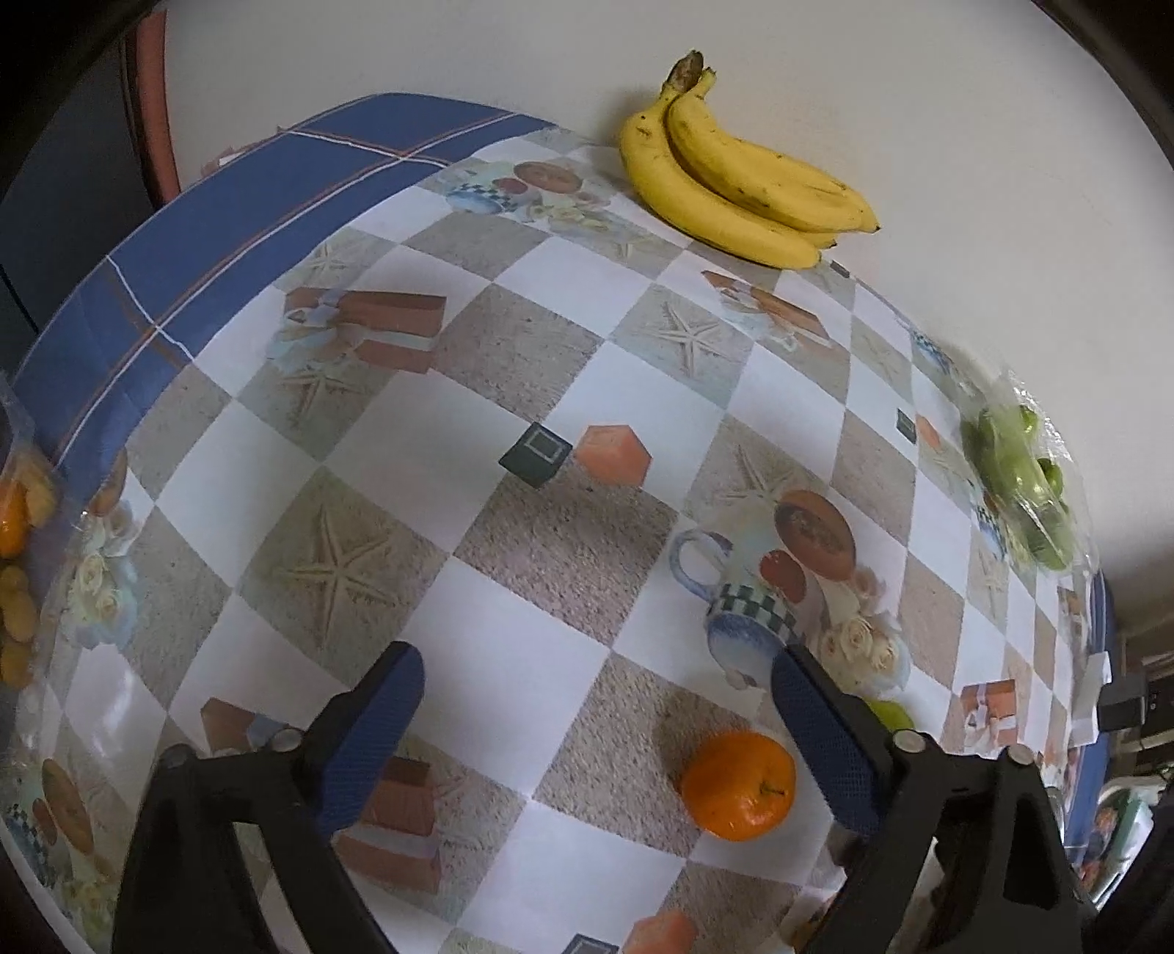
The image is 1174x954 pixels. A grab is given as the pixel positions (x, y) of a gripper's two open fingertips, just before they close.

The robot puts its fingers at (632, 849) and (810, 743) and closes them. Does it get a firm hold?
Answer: Yes

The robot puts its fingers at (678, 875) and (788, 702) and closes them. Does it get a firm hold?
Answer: Yes

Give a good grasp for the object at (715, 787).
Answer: [[688, 855], [754, 706]]

